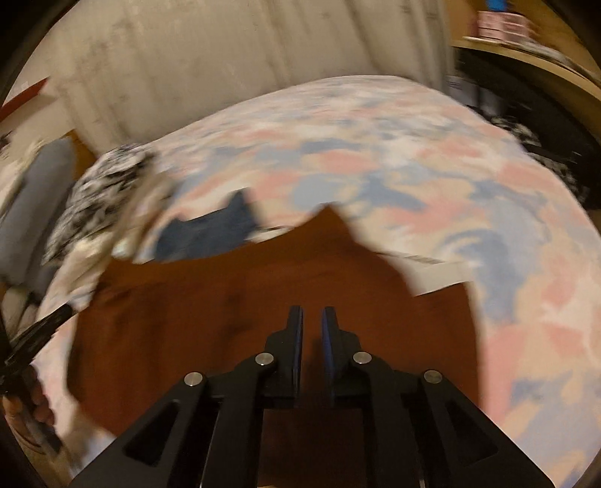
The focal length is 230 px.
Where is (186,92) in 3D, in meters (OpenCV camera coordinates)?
(-0.776, -1.042, 1.087)

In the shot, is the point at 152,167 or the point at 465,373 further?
the point at 152,167

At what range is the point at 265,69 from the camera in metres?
1.026

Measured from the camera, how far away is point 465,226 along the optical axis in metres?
0.263

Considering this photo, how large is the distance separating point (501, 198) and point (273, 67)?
1344 mm

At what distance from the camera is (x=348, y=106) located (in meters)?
0.638

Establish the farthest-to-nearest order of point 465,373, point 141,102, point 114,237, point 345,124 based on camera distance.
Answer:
point 141,102, point 345,124, point 114,237, point 465,373

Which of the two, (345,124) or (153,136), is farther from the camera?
(153,136)

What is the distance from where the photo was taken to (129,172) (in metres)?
0.418

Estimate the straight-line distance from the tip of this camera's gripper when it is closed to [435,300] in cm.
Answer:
16.0

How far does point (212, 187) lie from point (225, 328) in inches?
13.93

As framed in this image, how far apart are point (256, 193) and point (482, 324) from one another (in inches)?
15.68

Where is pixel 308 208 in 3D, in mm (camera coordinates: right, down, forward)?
(2, -69, 351)

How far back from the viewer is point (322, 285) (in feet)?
0.793

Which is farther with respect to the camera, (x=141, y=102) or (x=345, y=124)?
(x=141, y=102)

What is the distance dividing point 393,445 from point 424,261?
24.2 centimetres

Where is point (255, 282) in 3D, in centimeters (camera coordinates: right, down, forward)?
(-5.8, 3.3, 26.1)

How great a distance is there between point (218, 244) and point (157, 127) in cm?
161.1

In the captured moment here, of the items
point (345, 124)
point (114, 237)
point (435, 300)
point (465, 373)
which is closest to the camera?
point (465, 373)

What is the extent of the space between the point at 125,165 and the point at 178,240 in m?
0.289

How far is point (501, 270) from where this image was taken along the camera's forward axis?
20.6 centimetres

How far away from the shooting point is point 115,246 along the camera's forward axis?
383mm

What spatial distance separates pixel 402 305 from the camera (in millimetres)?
216

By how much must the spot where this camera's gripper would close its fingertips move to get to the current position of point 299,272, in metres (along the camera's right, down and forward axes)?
(-0.010, -0.016, 0.129)

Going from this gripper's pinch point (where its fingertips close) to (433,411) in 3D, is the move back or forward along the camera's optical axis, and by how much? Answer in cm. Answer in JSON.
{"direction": "back", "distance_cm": 7.5}

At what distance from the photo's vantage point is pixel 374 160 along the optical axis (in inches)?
15.95

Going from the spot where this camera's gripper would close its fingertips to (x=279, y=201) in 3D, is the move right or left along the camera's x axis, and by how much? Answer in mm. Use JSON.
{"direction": "left", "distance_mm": 47}
